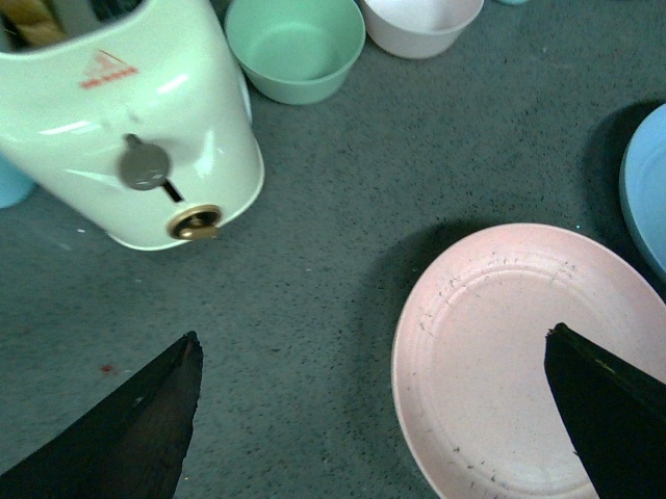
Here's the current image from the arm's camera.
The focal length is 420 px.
| forward TCP travel left to the pink plate near (482, 425) | 12 centimetres |
| the light blue plate near (643, 163) sideways correction | 27 centimetres right |
| the pink plate near (482, 425) alignment move from the tool axis | 10 centimetres right, 19 centimetres down |
| the light blue plate near (643, 163) approach-axis distance ahead of gripper | 29 centimetres |
